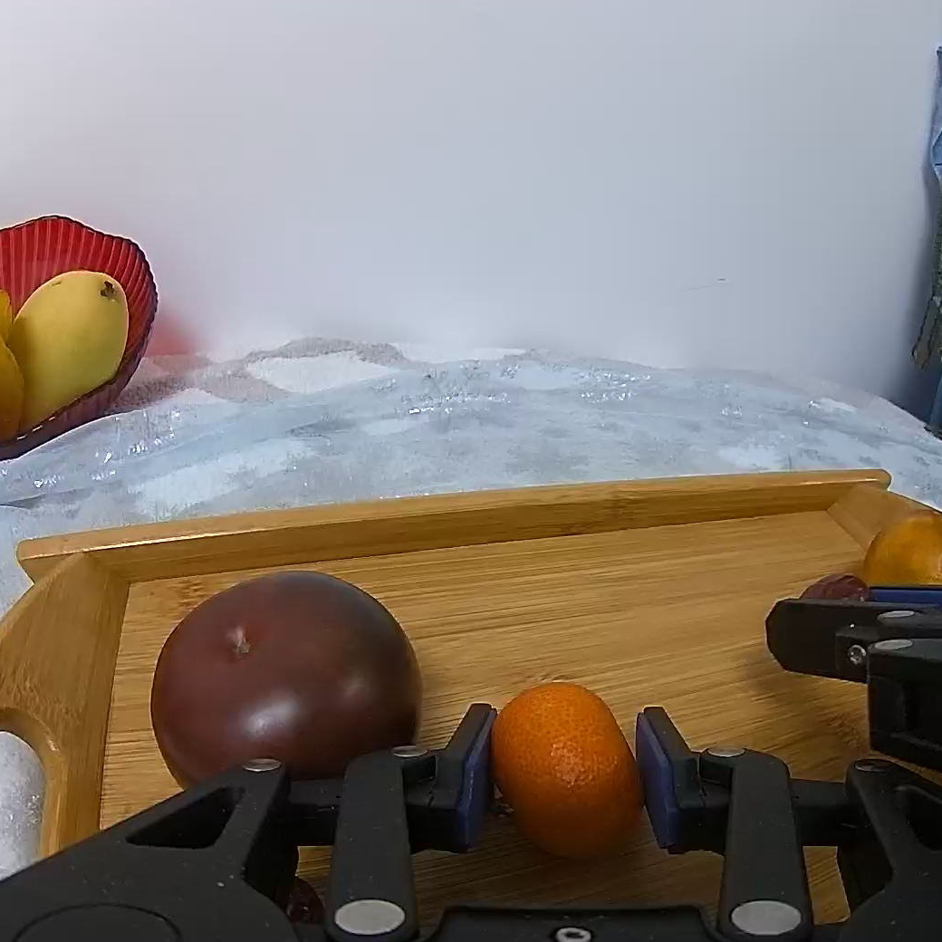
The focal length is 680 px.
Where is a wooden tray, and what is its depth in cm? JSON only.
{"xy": [485, 531], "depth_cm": 24.5}
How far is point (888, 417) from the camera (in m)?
0.534
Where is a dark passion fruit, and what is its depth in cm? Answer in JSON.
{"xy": [285, 676], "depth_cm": 13.0}
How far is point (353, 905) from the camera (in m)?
0.062
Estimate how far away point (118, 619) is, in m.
0.184
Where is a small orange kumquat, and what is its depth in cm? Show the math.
Pixel: (568, 768)
Edge pixels: (501, 793), (631, 750)
Size in the image = √((631 − 501)² + (793 − 750)²) = 137 px
True size ≈ 2.7 cm
Distance from the camera = focal length × true size / size in the image = 680 × 2.7 / 137 = 13.4 cm
